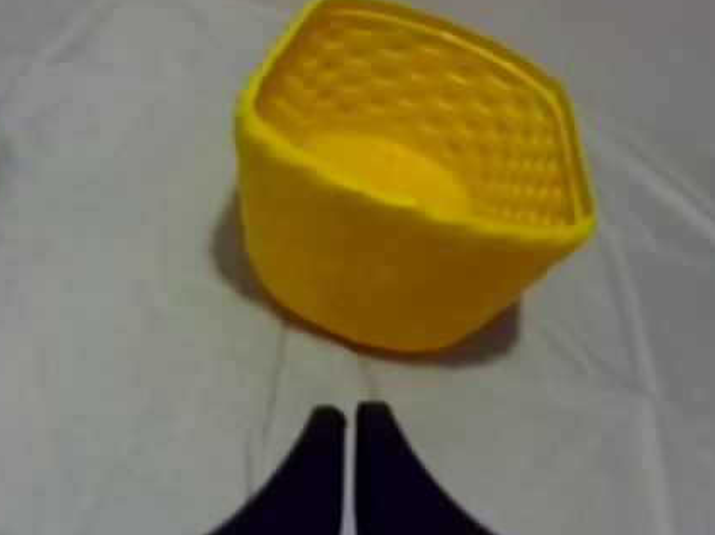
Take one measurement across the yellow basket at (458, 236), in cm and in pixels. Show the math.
True size ≈ 15.8 cm
Edges: (241, 101), (559, 260)
Size in the image = √((559 − 241)² + (260 − 101)²) = 356 px
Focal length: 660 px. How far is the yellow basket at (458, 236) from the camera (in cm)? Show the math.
Depth = focal length × true size / size in the image = 660 × 15.8 / 356 = 29.3 cm
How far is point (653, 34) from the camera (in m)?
0.598
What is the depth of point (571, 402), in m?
0.362
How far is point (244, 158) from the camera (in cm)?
28.8
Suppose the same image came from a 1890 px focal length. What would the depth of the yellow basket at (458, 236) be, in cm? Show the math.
Depth = focal length × true size / size in the image = 1890 × 15.8 / 356 = 83.9 cm
